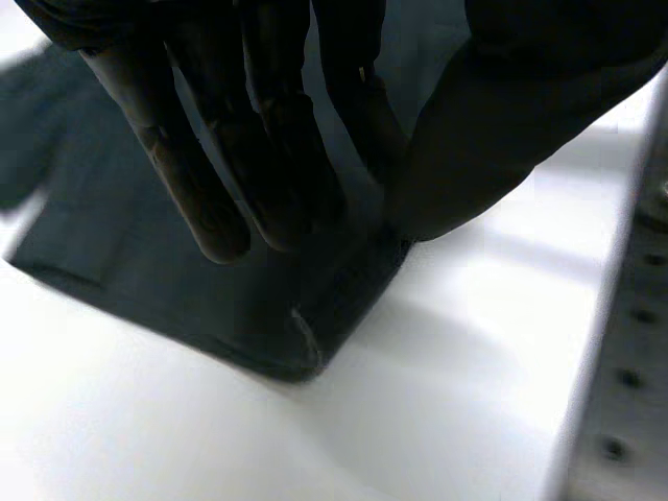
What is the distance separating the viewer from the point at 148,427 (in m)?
0.297

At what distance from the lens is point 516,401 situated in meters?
0.249

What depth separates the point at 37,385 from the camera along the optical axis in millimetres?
332

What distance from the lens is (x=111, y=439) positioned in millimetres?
300

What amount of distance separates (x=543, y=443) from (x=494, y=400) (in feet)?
0.111

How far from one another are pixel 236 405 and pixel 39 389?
0.576ft

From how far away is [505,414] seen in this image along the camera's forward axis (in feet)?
0.809

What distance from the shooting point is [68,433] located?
0.308 m

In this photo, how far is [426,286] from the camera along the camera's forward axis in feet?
0.939

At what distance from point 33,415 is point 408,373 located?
294 millimetres

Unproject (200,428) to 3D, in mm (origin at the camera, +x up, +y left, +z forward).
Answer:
(-123, 95, 287)

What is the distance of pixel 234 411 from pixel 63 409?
0.478 feet

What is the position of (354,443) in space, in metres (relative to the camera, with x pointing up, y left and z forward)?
(-0.120, -0.012, 0.258)

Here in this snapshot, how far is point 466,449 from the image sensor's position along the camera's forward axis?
24.2 centimetres

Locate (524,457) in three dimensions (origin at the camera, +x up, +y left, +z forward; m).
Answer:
(-0.118, -0.109, 0.235)

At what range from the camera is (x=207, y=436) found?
0.284 metres
